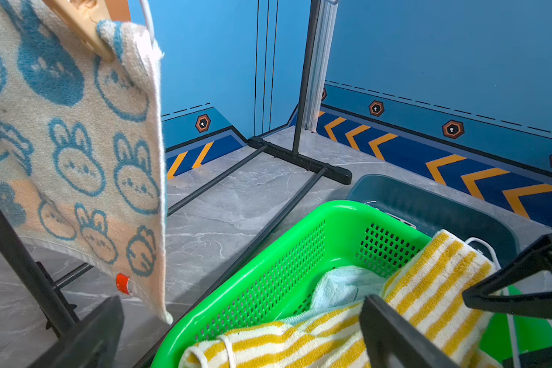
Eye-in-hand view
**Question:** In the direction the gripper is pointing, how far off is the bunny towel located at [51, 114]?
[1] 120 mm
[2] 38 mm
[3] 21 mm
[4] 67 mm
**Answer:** [1] 120 mm

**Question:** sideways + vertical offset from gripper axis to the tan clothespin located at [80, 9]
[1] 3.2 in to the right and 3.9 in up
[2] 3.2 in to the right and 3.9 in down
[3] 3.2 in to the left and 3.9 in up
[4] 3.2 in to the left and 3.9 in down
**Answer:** [3] 3.2 in to the left and 3.9 in up

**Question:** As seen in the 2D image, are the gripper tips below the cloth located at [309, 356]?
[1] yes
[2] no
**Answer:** [2] no

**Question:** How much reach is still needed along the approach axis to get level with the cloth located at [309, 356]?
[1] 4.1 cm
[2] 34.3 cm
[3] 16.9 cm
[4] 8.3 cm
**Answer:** [4] 8.3 cm

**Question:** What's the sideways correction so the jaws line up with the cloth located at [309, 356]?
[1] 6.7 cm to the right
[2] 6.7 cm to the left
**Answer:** [1] 6.7 cm to the right

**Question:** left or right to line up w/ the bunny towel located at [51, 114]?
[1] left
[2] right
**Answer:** [1] left

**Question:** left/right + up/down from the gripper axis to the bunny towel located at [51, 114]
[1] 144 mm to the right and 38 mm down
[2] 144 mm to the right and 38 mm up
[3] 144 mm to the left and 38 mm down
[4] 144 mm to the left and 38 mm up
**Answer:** [4] 144 mm to the left and 38 mm up

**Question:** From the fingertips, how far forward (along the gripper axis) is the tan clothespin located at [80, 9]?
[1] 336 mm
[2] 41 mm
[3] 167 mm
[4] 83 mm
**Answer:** [4] 83 mm

